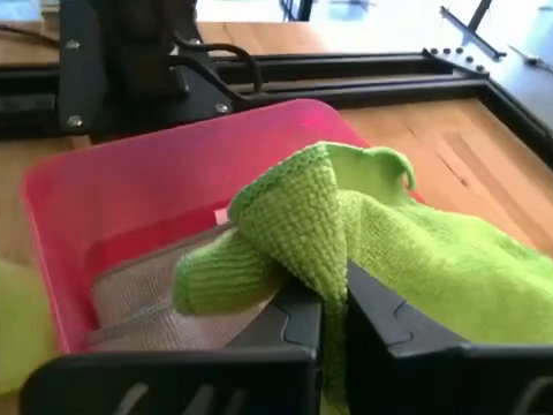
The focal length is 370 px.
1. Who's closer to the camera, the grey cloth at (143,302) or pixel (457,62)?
The grey cloth at (143,302)
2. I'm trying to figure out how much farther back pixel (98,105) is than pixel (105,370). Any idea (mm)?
251 millimeters
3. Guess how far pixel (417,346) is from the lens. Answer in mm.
58 millimeters
